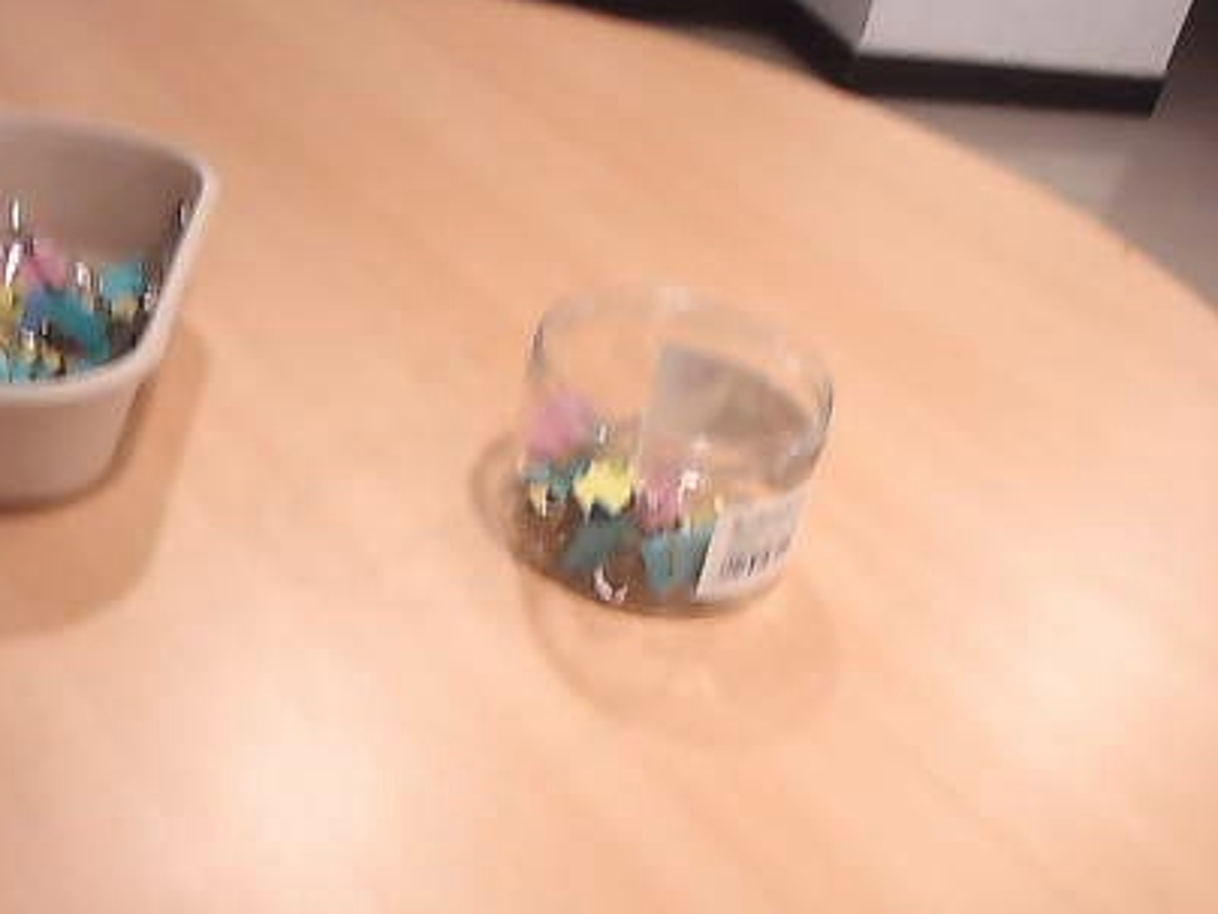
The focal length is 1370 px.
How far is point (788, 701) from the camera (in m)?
0.423
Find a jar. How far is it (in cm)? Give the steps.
Position in the image: (676, 453)
Opposite edges: (523, 417), (807, 488)
Apparent size = √((807 − 523)² + (488 − 417)²) = 293 px
Physical size ≈ 9.2 cm
Depth = focal length × physical size / apparent size = 1370 × 9.2 / 293 = 43.0 cm
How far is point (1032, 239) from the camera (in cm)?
76.7
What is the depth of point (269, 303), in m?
0.540
